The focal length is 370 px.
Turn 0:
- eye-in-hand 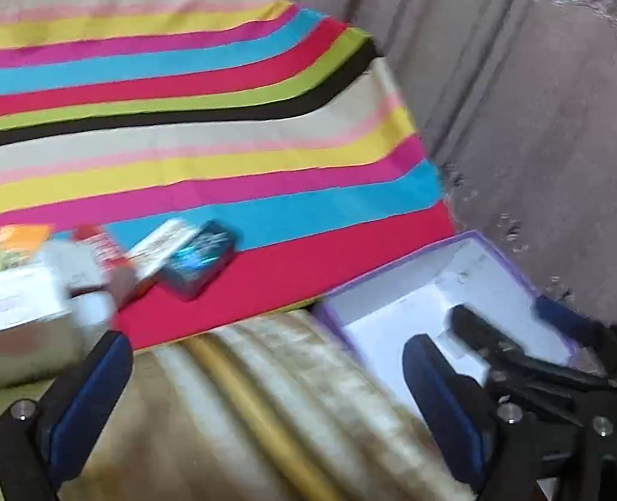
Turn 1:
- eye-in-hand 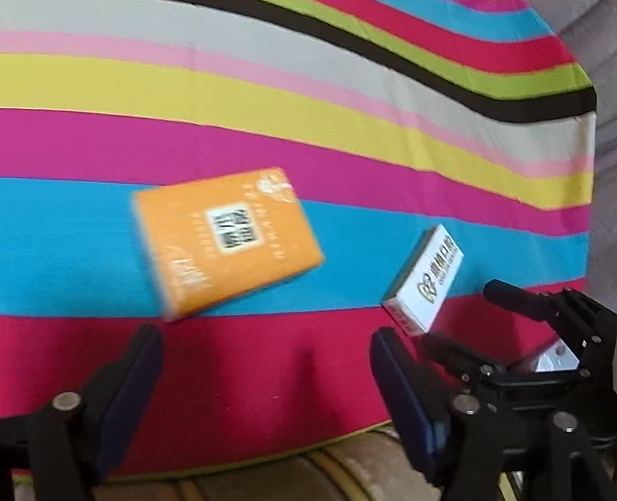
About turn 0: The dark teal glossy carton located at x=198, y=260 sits 0.281m from the camera.
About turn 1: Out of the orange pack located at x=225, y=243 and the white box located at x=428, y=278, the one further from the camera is the white box.
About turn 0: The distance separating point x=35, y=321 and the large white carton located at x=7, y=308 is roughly 0.016m.
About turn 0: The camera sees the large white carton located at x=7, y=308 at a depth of 0.126m.
